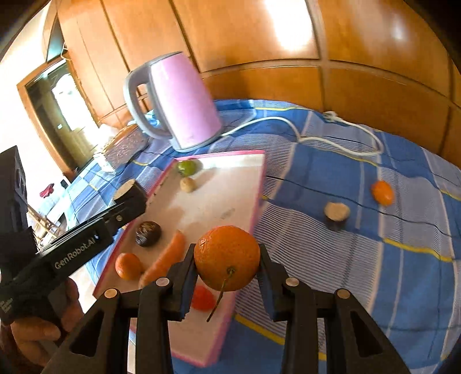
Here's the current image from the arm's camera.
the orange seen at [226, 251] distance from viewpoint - 0.092m
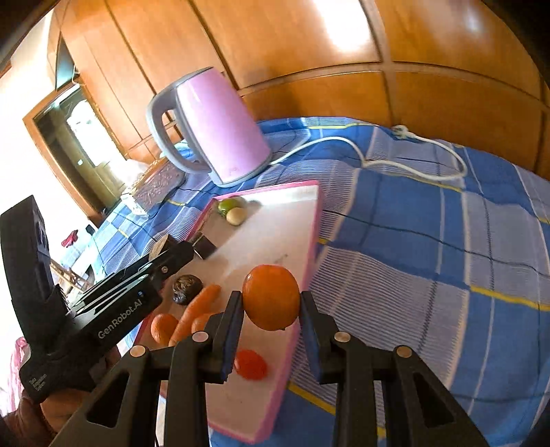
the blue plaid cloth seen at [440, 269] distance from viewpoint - 0.169m
